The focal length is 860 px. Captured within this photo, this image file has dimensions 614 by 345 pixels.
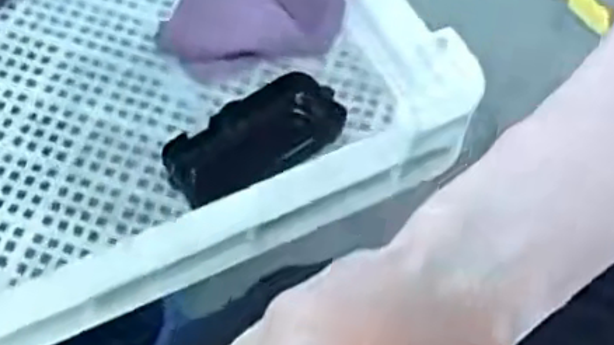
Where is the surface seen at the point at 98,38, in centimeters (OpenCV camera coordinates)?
(-13.9, -8.9, 57.0)

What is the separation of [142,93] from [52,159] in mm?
72

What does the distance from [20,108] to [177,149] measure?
0.112 m

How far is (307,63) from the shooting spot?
0.570m

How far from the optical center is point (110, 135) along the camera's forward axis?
534mm

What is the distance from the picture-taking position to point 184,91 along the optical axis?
549mm

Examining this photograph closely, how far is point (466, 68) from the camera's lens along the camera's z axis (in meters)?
0.488

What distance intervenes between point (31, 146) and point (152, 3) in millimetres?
133

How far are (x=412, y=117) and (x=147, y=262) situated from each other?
168 mm

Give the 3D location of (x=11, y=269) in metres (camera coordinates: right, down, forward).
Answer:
(-0.168, 0.055, 0.485)

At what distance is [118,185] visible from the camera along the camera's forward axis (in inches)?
20.38

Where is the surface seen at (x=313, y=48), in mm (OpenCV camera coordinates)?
(4, -81, 567)

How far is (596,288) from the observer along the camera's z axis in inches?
12.67

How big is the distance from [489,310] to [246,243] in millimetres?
225

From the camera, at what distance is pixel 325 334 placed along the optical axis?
220 millimetres

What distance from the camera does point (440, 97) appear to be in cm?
48.2

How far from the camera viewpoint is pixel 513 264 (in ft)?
0.955

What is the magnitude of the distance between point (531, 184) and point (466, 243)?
0.141 feet
